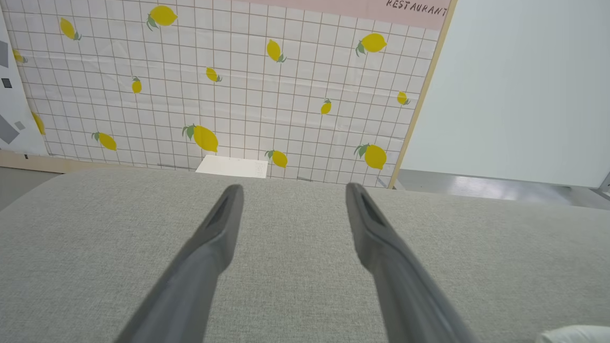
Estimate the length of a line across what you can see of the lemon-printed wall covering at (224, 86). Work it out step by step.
Physical size: about 119.8 cm
Edge pixels: (18, 66), (415, 105)
Size in pixels = sqrt((415 - 18)^2 + (105 - 66)^2) = 399 px
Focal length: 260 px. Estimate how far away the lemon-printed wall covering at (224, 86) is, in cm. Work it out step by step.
Depth = focal length * physical size / size in pixels = 260 * 119.8 / 399 = 78.1 cm
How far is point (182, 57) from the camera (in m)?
0.737
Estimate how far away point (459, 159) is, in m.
1.065
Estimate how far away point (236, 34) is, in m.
0.707
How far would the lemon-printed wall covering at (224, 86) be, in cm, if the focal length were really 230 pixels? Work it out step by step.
Depth = focal length * physical size / size in pixels = 230 * 119.8 / 399 = 69.1 cm
